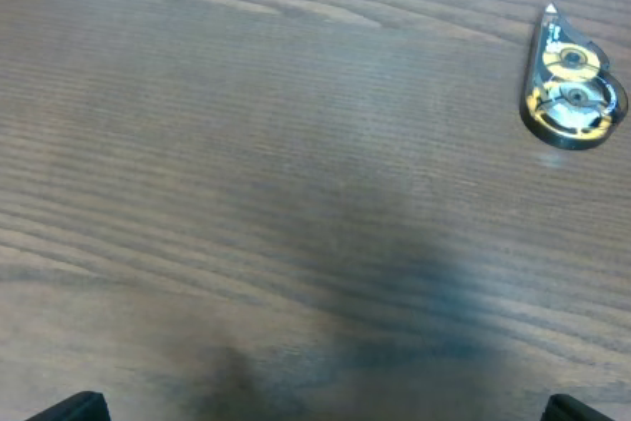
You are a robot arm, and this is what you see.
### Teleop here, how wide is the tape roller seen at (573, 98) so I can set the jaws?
about 0.057 m

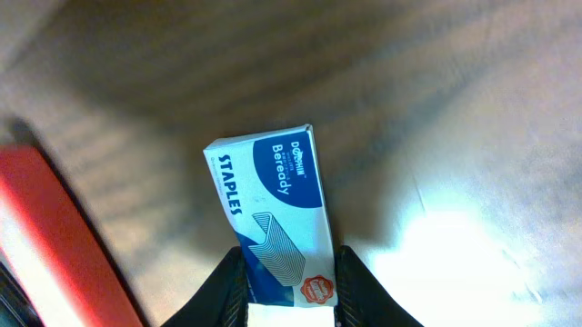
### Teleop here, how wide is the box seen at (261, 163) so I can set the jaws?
about 0.026 m

